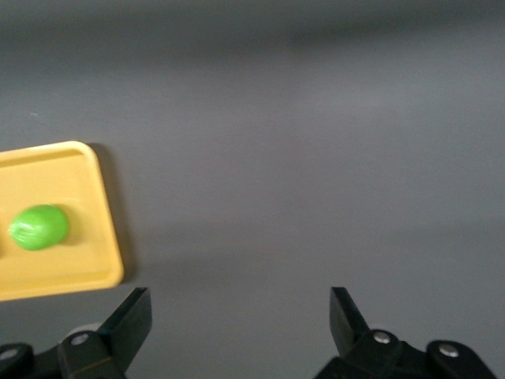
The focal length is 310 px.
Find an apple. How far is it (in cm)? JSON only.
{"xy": [37, 227], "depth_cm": 49.7}
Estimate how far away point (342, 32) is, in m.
0.48
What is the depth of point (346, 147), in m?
0.51
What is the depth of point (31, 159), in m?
0.53
